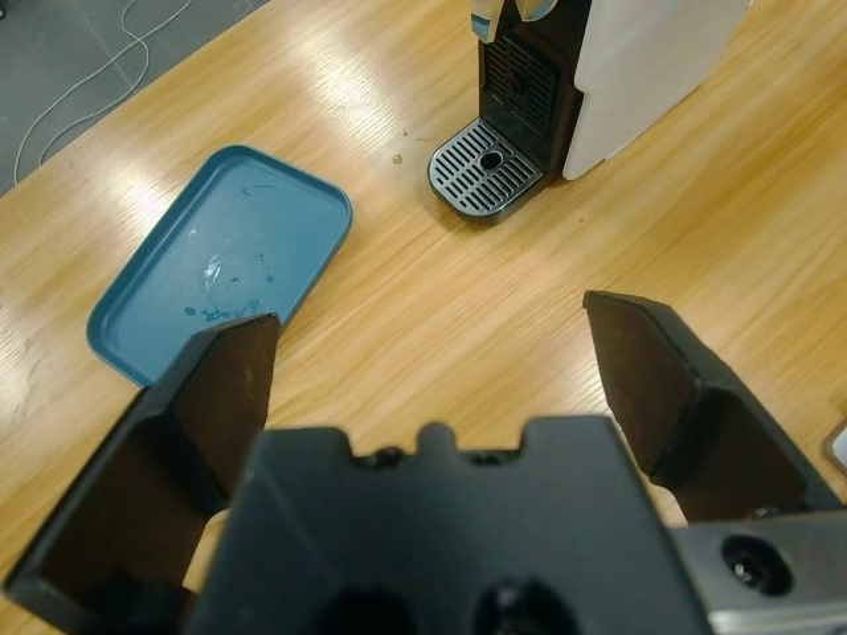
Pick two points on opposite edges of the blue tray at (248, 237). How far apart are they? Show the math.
True span ~ 24.1 cm
Endpoints: (139, 382), (298, 171)
Span in the image = sqrt((298 - 139)**2 + (382 - 171)**2) = 264 px
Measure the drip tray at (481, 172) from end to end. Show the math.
True span ~ 7.4 cm
Endpoints: (450, 203), (509, 144)
Span in the image = sqrt((509 - 450)**2 + (203 - 144)**2) = 83 px
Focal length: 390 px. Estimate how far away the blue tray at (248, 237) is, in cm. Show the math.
Depth = focal length * true span / span in the image = 390 * 24.1 / 264 = 35.6 cm
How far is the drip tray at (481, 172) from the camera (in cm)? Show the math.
Depth = focal length * true span / span in the image = 390 * 7.4 / 83 = 34.8 cm
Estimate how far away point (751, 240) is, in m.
0.318
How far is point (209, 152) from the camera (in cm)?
40.3
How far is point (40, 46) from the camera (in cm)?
167.4
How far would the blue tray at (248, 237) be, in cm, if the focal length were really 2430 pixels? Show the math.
Depth = focal length * true span / span in the image = 2430 * 24.1 / 264 = 221.8 cm
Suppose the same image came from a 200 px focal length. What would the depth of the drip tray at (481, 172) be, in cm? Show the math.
Depth = focal length * true span / span in the image = 200 * 7.4 / 83 = 17.8 cm
